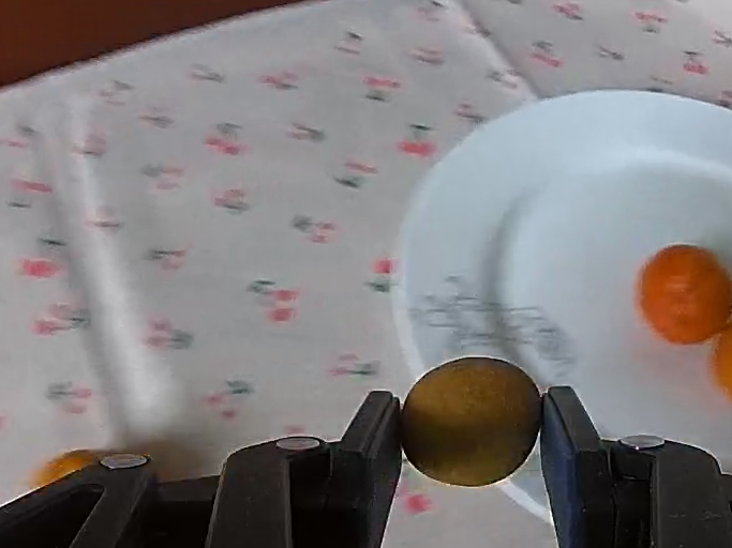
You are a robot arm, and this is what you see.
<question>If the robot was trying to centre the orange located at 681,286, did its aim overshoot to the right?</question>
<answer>no</answer>
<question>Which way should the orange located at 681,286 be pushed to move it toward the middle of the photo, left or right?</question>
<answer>left</answer>
